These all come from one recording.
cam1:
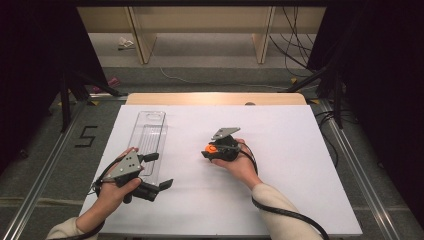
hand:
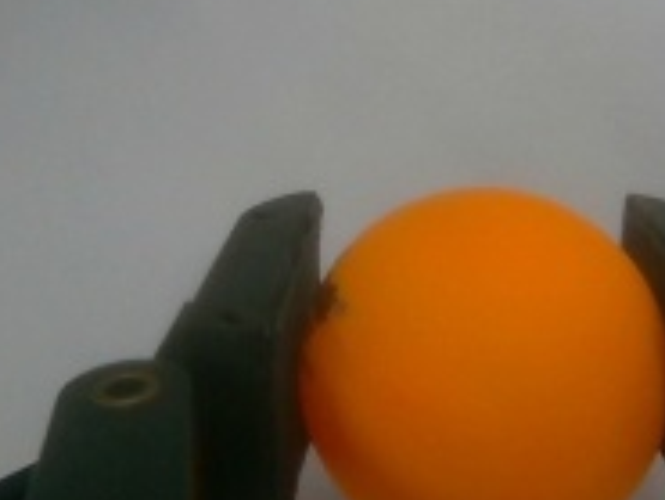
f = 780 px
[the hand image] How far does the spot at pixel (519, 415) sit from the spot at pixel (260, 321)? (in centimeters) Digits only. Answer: 2.4
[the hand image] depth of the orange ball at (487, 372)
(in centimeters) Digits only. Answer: 6.4
